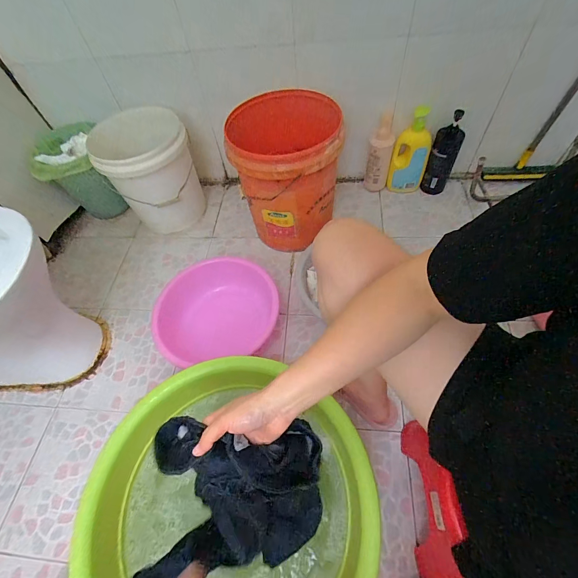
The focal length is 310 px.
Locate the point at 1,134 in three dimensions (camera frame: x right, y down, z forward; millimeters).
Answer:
(-829, -446, 891)

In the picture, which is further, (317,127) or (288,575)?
(317,127)

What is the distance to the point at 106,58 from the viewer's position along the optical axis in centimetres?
87.4

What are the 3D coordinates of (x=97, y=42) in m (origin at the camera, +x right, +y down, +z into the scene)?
(-0.517, -0.667, 0.837)

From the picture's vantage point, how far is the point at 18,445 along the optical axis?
76.9 centimetres

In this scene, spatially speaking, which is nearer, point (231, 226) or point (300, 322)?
point (300, 322)

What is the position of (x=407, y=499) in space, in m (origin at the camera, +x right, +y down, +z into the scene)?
(0.247, 0.440, 0.646)

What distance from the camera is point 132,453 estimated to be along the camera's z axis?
0.566 metres

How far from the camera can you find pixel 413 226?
3.588 feet

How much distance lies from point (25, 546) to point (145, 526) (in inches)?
12.71

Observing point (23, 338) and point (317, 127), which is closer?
point (23, 338)

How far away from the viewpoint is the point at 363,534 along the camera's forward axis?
18.85 inches

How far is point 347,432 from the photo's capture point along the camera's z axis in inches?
21.79

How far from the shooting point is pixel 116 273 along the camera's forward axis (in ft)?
3.380

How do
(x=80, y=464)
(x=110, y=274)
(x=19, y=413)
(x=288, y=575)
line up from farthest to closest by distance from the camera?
(x=110, y=274), (x=19, y=413), (x=80, y=464), (x=288, y=575)

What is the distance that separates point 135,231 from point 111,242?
0.089 meters

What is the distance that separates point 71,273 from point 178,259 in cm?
33.7

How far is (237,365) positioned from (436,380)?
1.207 ft

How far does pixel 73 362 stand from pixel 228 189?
767 millimetres

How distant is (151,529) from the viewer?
557 millimetres

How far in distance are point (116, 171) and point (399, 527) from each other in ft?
3.549

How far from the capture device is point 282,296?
3.028 ft

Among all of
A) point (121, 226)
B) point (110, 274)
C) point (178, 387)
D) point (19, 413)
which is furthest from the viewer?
point (121, 226)
